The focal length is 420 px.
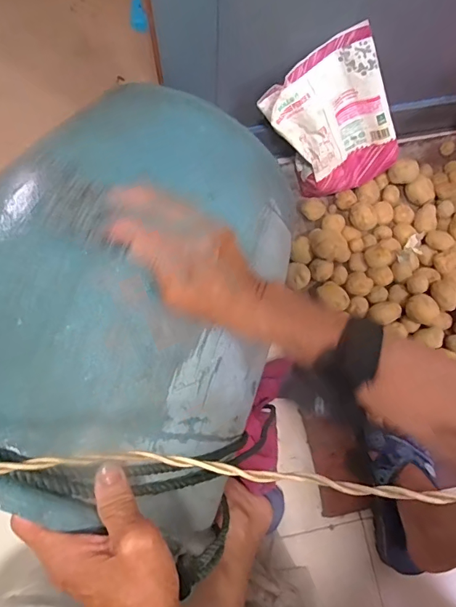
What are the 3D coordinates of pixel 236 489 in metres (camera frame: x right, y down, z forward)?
(0.011, 0.237, 0.540)

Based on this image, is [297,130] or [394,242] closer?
[297,130]

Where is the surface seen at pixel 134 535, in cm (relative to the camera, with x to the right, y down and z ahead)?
(-5.3, 13.3, 24.3)

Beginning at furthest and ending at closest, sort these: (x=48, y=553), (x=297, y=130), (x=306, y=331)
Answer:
(x=297, y=130), (x=306, y=331), (x=48, y=553)

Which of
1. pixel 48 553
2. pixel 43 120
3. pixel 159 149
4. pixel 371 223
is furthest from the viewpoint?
pixel 43 120

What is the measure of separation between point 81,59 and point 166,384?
66.7cm

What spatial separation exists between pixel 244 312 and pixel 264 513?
0.366 m

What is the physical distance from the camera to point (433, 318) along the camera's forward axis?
61.5cm

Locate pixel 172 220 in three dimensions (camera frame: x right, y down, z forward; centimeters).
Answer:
(-4.1, -6.1, 31.2)

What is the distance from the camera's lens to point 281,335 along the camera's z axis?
308mm

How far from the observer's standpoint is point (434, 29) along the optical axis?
579 millimetres

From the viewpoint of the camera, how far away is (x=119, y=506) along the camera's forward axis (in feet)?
0.851

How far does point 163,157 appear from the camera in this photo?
381 mm

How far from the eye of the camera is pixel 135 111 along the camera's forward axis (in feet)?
1.281

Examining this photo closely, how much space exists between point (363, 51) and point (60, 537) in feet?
1.867

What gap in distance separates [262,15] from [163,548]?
0.639 metres

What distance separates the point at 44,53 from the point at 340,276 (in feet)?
2.054

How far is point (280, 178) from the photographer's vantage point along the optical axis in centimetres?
45.7

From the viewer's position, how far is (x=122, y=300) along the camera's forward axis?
310 millimetres

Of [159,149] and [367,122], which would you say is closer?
[159,149]

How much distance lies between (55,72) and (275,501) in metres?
0.768

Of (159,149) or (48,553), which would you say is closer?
(48,553)

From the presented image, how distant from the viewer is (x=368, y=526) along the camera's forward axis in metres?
0.617
